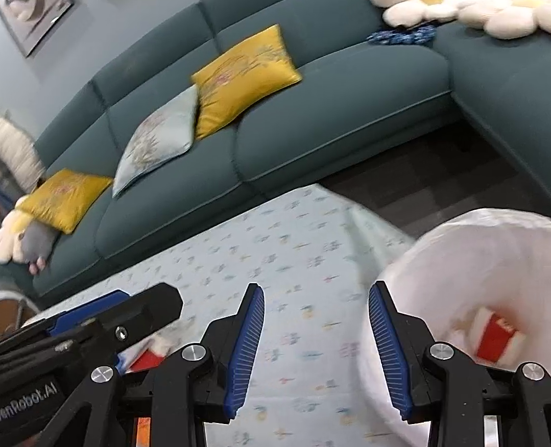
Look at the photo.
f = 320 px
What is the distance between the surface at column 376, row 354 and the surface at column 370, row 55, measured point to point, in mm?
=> 941
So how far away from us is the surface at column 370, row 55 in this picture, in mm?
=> 891
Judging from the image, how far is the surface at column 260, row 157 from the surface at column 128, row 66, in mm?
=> 1030
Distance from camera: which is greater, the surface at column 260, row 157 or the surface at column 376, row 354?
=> surface at column 260, row 157
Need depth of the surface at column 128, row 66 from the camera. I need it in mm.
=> 1349
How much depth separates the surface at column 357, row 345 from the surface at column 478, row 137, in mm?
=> 676
